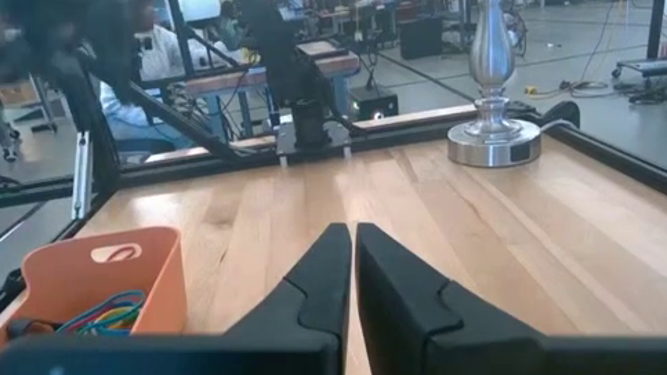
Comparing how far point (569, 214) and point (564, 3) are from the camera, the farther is point (564, 3).
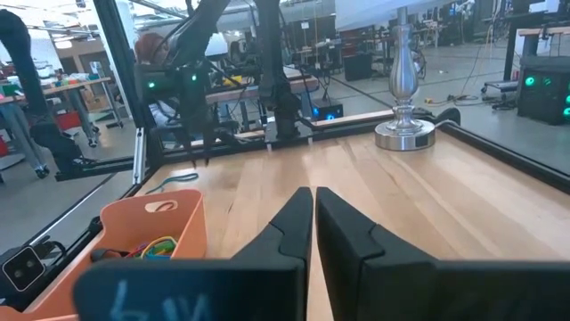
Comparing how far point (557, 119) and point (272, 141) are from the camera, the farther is point (557, 119).
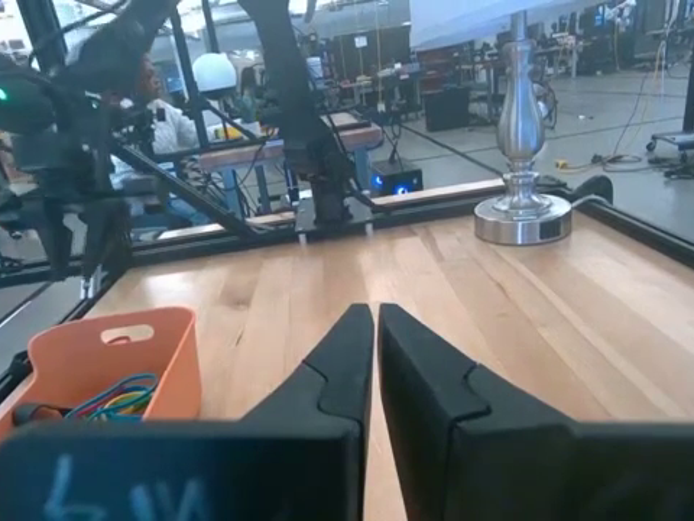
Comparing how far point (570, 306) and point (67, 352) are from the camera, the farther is point (570, 306).
